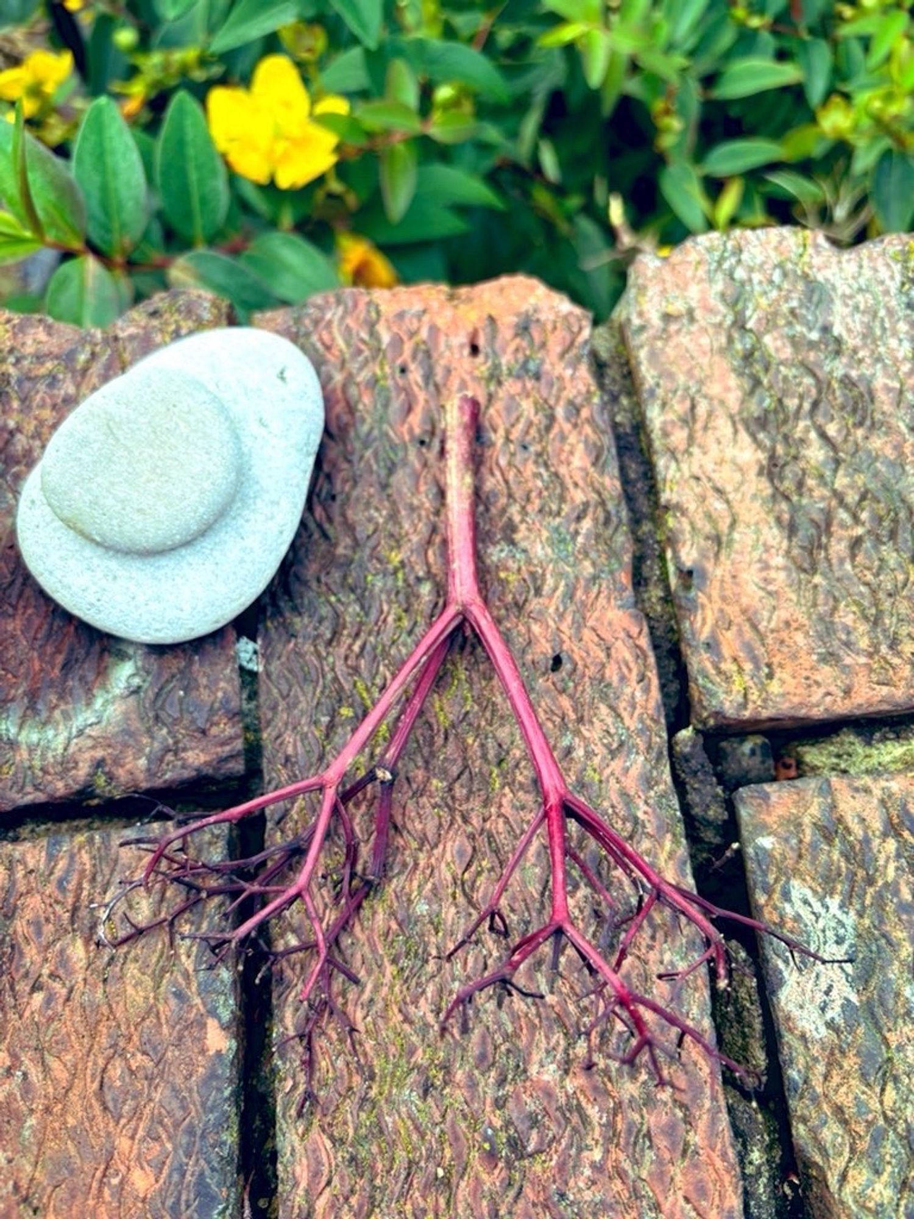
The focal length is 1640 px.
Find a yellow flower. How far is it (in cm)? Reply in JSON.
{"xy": [273, 125], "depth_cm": 49.3}
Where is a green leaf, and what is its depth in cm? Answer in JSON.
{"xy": [111, 179], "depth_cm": 48.2}
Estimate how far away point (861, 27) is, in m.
0.502
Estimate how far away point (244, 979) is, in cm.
41.5
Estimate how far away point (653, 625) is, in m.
0.446
